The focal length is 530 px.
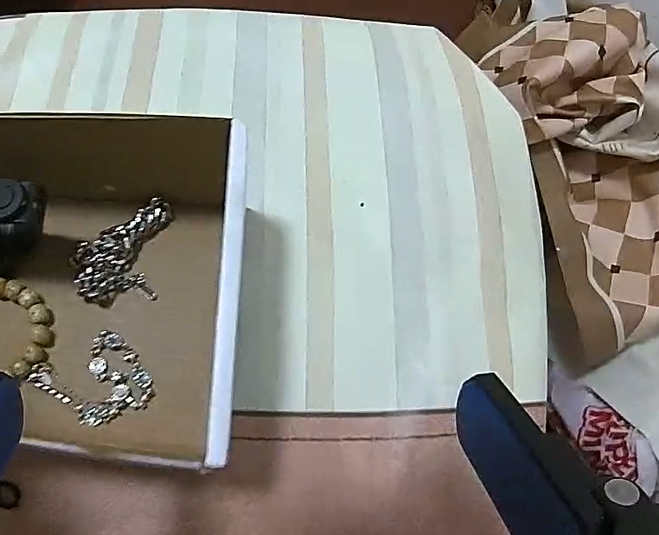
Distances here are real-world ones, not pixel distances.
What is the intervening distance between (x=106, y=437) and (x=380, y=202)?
0.160 metres

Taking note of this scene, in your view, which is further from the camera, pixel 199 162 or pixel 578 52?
pixel 578 52

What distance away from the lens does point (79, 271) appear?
213 millimetres

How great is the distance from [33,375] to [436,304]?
17.9 centimetres

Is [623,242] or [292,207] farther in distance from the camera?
[623,242]

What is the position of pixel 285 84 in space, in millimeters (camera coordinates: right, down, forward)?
(-21, -95, 266)

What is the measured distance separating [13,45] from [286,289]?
216mm

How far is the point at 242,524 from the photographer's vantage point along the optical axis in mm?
195

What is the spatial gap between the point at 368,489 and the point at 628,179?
543 millimetres

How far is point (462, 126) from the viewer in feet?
0.869

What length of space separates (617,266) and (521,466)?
0.542 m

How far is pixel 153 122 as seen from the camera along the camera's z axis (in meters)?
0.176

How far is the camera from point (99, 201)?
8.94 inches

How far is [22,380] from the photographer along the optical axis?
0.196 meters

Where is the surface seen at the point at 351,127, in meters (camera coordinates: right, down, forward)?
(0.012, -0.069, 0.261)

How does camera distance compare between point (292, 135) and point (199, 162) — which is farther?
point (292, 135)

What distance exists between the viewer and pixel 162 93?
25.4 cm

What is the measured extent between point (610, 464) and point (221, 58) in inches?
21.29

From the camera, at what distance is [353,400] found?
21.9 centimetres

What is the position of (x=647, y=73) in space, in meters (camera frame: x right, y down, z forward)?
(0.461, -0.255, 0.619)

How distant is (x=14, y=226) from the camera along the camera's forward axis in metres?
0.174

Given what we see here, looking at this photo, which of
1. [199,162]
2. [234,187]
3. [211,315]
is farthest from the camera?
[211,315]

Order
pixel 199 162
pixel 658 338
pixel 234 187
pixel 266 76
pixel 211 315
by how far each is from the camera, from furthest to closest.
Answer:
pixel 658 338, pixel 266 76, pixel 211 315, pixel 199 162, pixel 234 187
